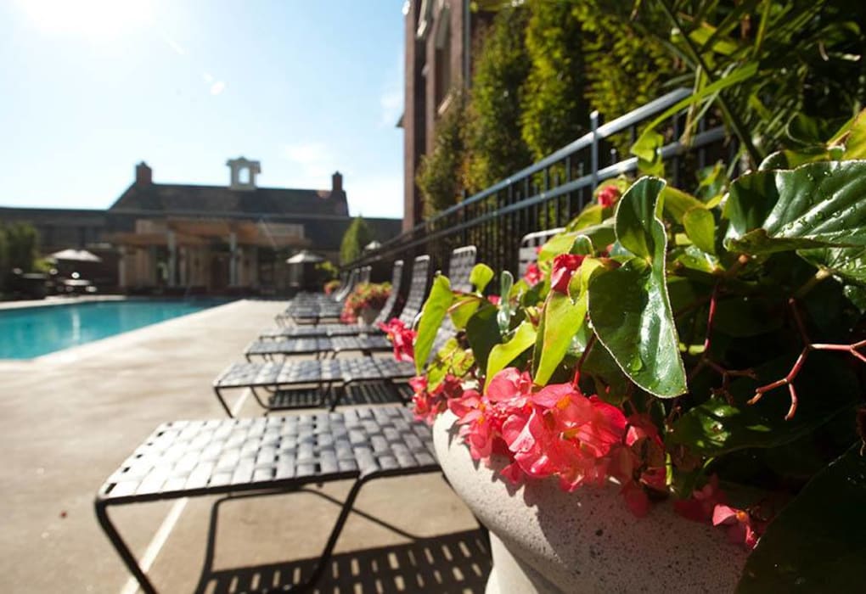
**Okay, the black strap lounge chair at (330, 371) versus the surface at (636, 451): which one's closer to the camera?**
the surface at (636, 451)

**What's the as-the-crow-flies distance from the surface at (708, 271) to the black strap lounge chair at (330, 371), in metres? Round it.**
2.63m

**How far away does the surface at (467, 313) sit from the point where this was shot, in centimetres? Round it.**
185cm

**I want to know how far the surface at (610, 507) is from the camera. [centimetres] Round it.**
152cm

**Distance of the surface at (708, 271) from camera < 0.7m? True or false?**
false

